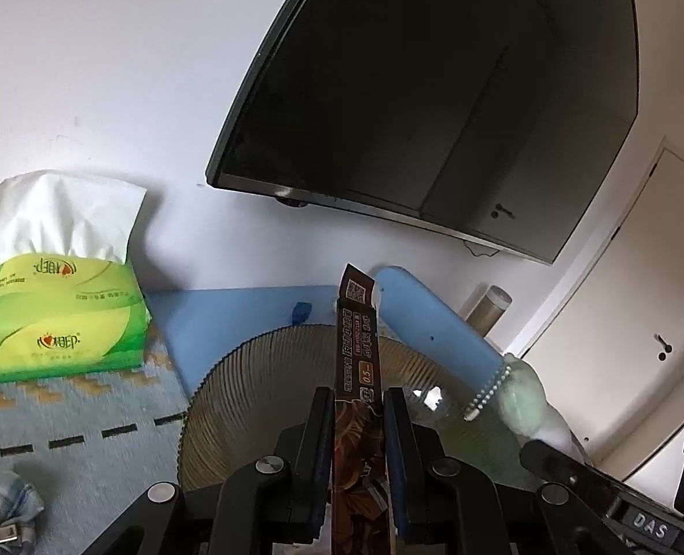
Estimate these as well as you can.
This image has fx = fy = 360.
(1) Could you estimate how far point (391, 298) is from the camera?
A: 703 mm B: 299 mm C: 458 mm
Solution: C
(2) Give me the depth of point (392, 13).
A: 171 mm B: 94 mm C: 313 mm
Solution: A
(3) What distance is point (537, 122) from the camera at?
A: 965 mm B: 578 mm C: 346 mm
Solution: C
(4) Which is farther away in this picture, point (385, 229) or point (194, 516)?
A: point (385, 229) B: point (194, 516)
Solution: A
